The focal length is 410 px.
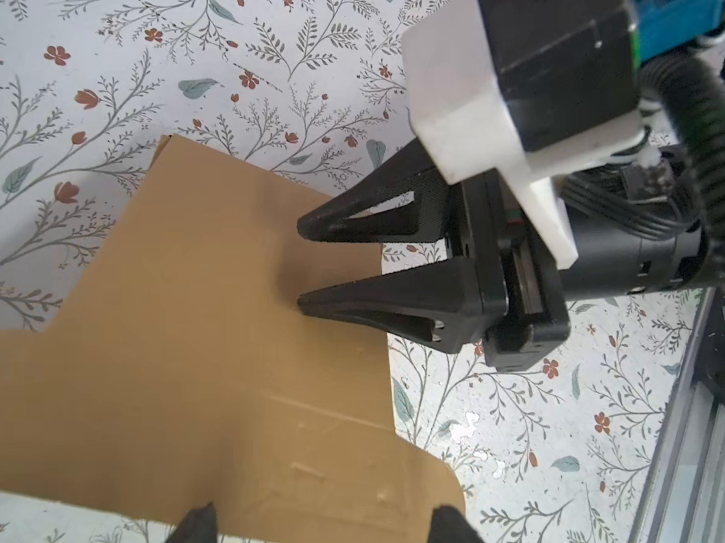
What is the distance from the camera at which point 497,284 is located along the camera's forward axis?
15.1cm

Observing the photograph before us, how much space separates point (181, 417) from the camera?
130 millimetres

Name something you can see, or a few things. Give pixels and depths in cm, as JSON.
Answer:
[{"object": "paper box", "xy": [165, 369], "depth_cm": 13.9}]

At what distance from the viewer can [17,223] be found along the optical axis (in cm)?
23.7

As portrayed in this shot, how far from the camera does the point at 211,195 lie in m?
0.211

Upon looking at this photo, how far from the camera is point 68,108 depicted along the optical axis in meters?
0.273

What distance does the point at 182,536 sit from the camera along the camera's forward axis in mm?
77

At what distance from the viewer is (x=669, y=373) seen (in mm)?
422

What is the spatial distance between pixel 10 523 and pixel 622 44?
0.298 metres

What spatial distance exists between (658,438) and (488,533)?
0.665 feet

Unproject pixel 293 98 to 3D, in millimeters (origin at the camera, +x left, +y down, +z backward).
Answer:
(60, -135, -350)

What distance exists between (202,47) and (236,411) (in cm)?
30.1

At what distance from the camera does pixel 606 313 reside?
41.4 cm

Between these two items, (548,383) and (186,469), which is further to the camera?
(548,383)

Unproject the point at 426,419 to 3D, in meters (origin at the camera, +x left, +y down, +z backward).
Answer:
(-0.044, 0.101, -0.298)

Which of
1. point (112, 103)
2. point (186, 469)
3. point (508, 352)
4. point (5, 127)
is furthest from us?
point (112, 103)

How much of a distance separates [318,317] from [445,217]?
0.250 ft

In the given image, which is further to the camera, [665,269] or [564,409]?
[564,409]
